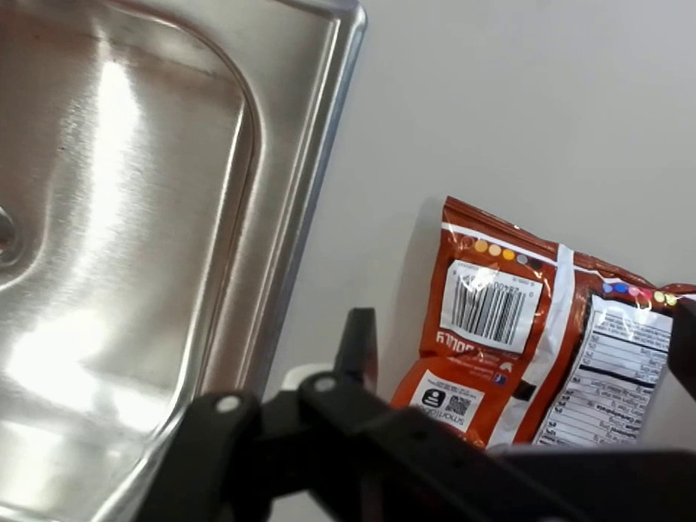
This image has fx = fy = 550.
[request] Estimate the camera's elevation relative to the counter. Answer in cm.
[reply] 26 cm
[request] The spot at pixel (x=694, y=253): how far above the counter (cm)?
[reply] 0 cm
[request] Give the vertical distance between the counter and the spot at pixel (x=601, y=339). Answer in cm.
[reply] 3 cm
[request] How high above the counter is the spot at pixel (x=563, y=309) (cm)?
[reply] 3 cm
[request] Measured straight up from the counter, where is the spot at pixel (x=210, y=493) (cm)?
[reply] 19 cm
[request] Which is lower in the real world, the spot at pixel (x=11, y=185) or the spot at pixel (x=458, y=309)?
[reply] The spot at pixel (x=11, y=185)
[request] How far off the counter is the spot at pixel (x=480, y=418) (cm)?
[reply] 3 cm
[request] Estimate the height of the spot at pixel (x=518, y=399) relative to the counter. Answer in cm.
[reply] 3 cm
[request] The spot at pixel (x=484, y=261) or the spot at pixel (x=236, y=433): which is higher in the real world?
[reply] The spot at pixel (x=236, y=433)
